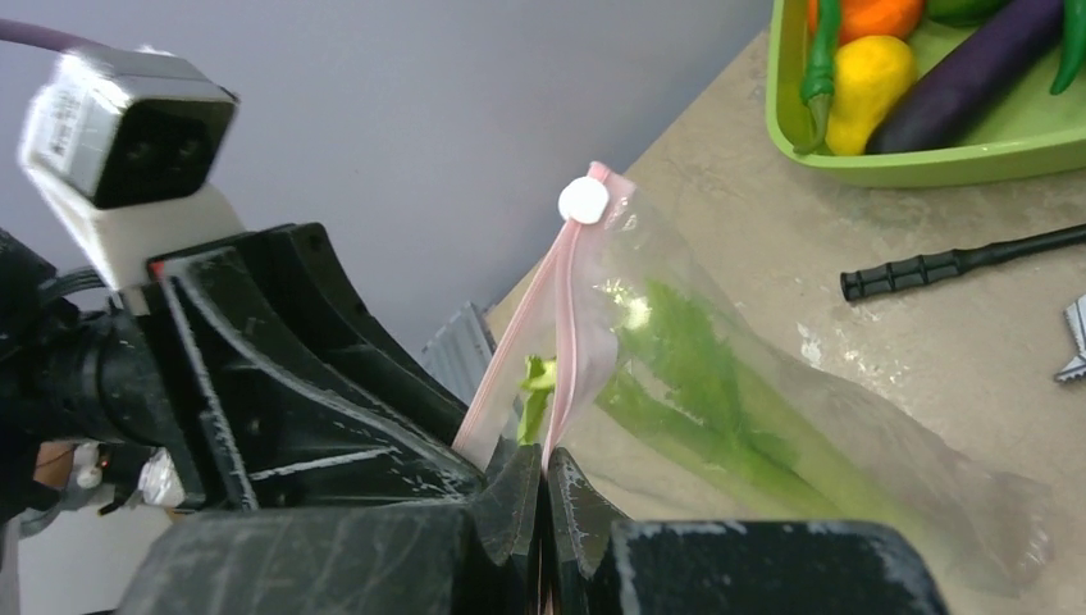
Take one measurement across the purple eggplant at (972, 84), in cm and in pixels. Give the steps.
Real size ≈ 4.7 cm
Opposite edges: (945, 57), (993, 105)
Size in pixels = sqrt((993 - 945)^2 + (105 - 57)^2) = 68 px
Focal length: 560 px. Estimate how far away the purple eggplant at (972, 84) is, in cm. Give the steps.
Depth = focal length * real size / size in pixels = 560 * 4.7 / 68 = 38.7 cm
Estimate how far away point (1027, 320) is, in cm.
34.7
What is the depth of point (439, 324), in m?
0.722
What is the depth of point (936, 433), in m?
0.360
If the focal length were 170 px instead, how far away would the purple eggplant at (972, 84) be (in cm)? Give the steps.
Depth = focal length * real size / size in pixels = 170 * 4.7 / 68 = 11.8 cm
